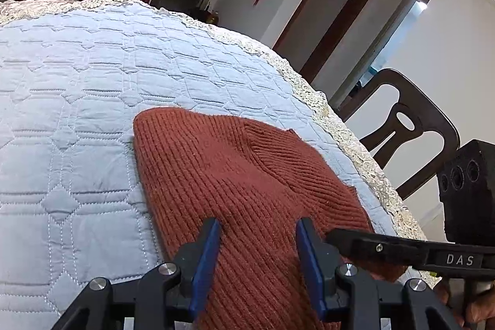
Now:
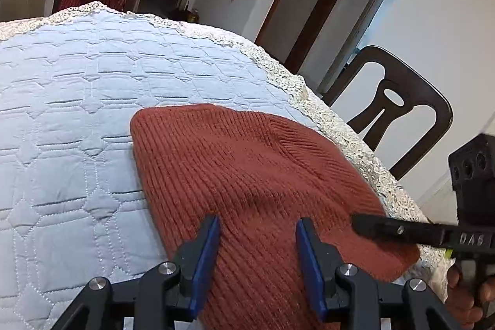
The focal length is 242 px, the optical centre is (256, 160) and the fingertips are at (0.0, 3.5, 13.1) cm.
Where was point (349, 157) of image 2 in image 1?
[363, 175]
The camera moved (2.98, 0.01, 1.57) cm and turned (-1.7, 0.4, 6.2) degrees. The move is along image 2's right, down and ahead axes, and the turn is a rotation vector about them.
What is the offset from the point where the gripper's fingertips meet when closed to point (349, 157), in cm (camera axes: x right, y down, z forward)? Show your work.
Same point in image 1: (363, 175)
Lens distortion: too large to triangulate
Depth ≈ 32.7 cm
Right of the camera ≈ 13.3 cm
Down from the camera ≈ -0.4 cm
Offset = (right, down, depth) - fingertips = (13.3, -0.4, 32.7) - (0.0, 3.5, 13.1) = (13.3, -3.9, 19.6) cm
Would the fingertips close on that exact spot? no
